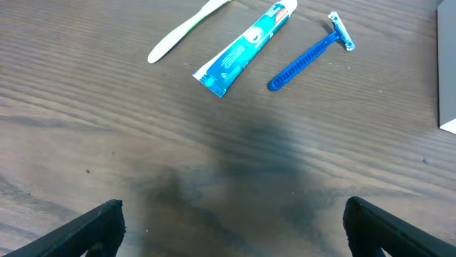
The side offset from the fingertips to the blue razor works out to 12 centimeters right.
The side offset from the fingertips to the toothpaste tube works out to 1 centimeter left.
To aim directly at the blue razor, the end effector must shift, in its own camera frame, up.
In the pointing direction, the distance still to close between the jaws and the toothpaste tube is 14 centimeters.
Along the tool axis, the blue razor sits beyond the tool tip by 19 centimeters.
